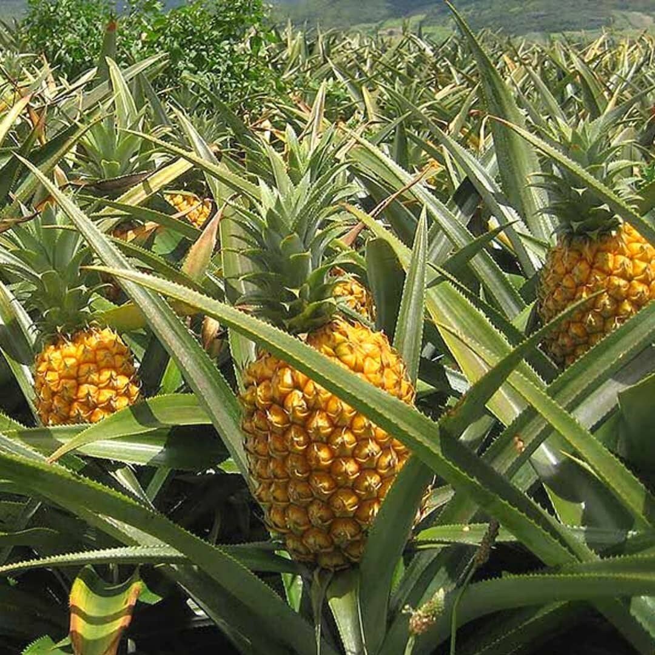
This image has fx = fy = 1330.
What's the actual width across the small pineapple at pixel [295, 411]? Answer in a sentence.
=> Width-wise, the small pineapple at pixel [295, 411] comes in at 4 in.
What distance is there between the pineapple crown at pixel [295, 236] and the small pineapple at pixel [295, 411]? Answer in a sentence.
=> Between the pineapple crown at pixel [295, 236] and the small pineapple at pixel [295, 411], the distance is 4 in.
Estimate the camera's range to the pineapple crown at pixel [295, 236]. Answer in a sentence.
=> The pineapple crown at pixel [295, 236] sits 32 in from the camera.
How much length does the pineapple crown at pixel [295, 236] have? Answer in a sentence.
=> The object referred to as the pineapple crown at pixel [295, 236] is roughly 5 in long.
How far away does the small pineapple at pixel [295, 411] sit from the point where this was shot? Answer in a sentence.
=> The z-distance from the camera to the small pineapple at pixel [295, 411] is 31 in.
